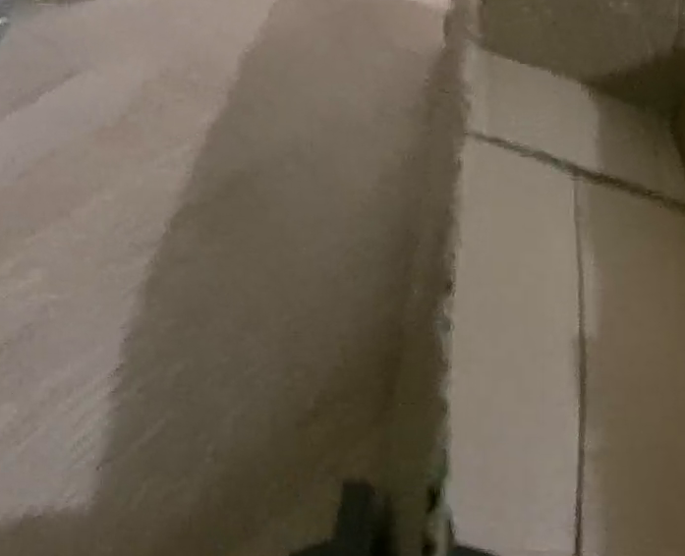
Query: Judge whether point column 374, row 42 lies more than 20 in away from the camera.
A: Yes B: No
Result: B: No
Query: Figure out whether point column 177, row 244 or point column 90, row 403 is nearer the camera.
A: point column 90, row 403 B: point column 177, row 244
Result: A: point column 90, row 403
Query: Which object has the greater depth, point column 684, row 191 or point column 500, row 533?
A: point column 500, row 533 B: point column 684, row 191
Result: B: point column 684, row 191
